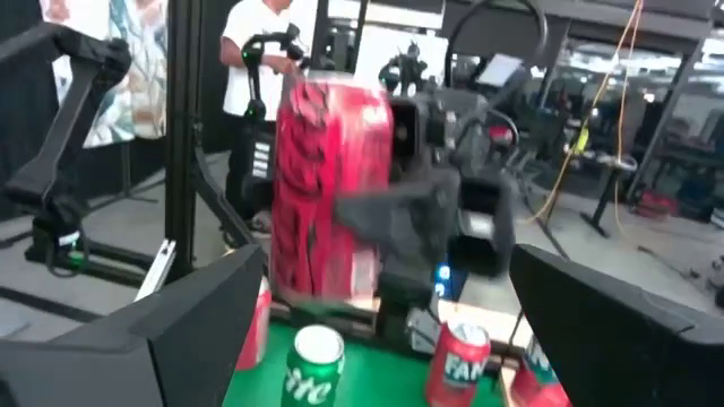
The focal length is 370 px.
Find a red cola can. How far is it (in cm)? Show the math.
Location: (335, 122)
Edges: (326, 301), (337, 76)
Apparent span = √((337 - 326)² + (301 - 76)²) = 225 px
Actual span ≈ 12.1 cm
Depth = focal length · actual span / apparent span = 370 · 12.1 / 225 = 19.9 cm
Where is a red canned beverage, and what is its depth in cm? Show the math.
Location: (460, 356)
Edges: (433, 358), (482, 375)
Apparent span = √((482 - 433)² + (375 - 358)²) = 52 px
Actual span ≈ 6.3 cm
Depth = focal length · actual span / apparent span = 370 · 6.3 / 52 = 44.8 cm
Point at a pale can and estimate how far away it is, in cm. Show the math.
Location: (315, 357)
Edges: (287, 363), (342, 372)
Apparent span = √((342 - 287)² + (372 - 363)²) = 56 px
Actual span ≈ 5.9 cm
Depth = focal length · actual span / apparent span = 370 · 5.9 / 56 = 39.0 cm
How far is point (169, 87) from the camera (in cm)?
49.7
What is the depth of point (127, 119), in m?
2.492
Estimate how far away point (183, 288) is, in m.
0.075
